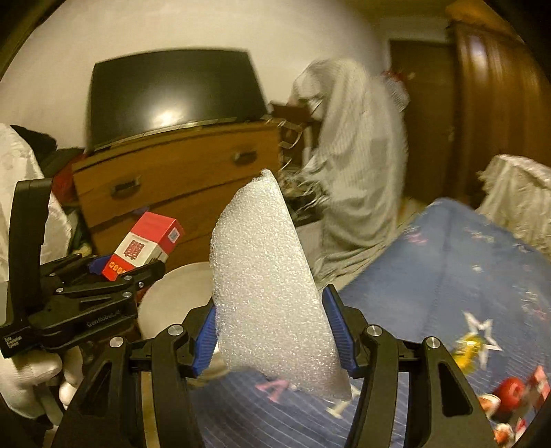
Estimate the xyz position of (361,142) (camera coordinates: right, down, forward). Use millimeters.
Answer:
(481, -527, 1025)

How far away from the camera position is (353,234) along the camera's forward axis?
3.539 feet

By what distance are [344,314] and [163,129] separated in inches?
31.45

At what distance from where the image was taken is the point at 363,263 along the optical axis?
1.126 meters

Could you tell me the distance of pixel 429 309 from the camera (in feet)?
1.068

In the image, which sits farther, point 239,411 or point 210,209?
point 210,209

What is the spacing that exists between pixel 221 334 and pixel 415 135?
2.513 metres

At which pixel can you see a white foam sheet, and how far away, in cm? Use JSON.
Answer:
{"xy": [268, 289], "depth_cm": 11.5}

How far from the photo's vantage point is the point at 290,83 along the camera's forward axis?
1.021 metres

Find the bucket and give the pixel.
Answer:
[172, 296]

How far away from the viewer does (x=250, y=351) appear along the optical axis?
0.331 feet

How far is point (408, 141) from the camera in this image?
5.932 ft

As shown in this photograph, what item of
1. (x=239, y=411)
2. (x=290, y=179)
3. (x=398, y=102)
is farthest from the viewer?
(x=398, y=102)

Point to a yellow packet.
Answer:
[470,347]

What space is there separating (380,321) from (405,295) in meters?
0.098

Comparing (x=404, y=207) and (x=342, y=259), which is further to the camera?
(x=404, y=207)

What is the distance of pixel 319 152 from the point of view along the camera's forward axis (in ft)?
3.570

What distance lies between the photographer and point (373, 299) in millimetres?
372

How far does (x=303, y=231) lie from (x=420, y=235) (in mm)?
512

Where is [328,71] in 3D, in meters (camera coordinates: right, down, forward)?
(0.327, -1.011, 0.969)
